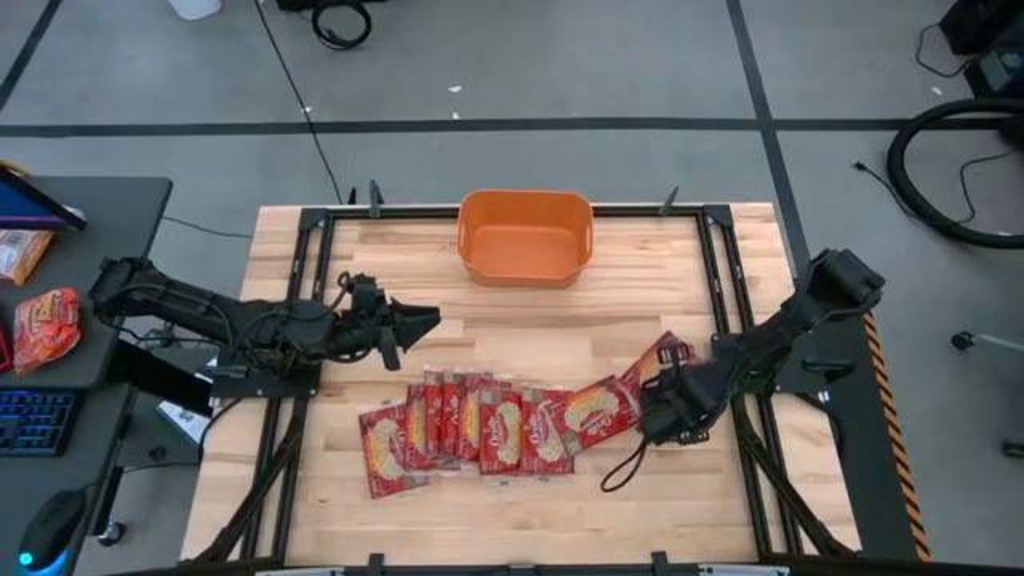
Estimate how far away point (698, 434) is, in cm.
90.8
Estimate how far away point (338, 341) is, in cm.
73.2
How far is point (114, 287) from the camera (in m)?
0.741
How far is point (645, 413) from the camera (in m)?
0.833
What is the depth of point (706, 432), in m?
0.908
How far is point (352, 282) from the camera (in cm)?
76.1
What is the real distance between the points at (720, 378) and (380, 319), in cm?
51.5
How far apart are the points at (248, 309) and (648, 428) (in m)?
0.628
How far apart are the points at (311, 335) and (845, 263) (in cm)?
70.9
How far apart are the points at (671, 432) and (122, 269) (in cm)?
87.3
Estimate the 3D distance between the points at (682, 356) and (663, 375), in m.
0.056
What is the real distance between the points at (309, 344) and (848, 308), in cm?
72.2
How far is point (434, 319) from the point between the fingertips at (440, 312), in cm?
2.5
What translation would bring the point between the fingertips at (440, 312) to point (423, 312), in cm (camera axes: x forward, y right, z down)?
0.7, -2.9, 0.0
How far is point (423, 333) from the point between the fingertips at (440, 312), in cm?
4.6
